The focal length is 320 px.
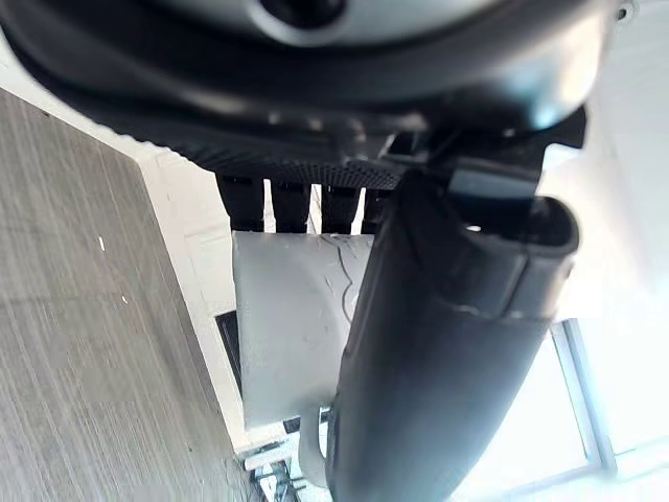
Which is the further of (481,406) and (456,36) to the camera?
(481,406)

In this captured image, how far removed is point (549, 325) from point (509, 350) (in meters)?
0.01

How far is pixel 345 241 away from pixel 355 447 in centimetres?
6.7

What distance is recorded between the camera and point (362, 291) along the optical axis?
7.1 cm

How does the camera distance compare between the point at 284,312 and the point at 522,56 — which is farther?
the point at 284,312

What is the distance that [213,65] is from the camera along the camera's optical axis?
48mm

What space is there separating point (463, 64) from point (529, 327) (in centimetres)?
4.6

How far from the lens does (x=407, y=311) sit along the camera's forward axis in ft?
0.20

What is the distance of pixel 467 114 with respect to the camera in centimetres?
4.9

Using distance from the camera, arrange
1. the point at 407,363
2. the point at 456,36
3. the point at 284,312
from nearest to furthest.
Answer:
the point at 456,36
the point at 407,363
the point at 284,312

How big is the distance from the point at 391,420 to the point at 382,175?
61 mm

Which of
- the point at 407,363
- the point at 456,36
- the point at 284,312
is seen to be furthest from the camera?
the point at 284,312

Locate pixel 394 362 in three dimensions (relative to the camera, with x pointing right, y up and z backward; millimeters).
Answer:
(10, -20, -66)

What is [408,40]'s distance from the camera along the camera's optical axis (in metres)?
0.04

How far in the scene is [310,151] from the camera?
0.06 meters

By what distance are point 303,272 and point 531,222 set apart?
2.96 inches

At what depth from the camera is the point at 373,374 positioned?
71 millimetres

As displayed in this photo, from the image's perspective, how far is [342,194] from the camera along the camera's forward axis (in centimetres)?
10.9

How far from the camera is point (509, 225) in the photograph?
53 millimetres

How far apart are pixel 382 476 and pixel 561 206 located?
7.5 cm

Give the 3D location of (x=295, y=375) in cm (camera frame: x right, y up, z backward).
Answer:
(-1.6, -3.4, -9.8)

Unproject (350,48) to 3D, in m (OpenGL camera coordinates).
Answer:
(0.001, 0.032, -0.047)

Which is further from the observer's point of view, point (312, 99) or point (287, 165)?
point (287, 165)
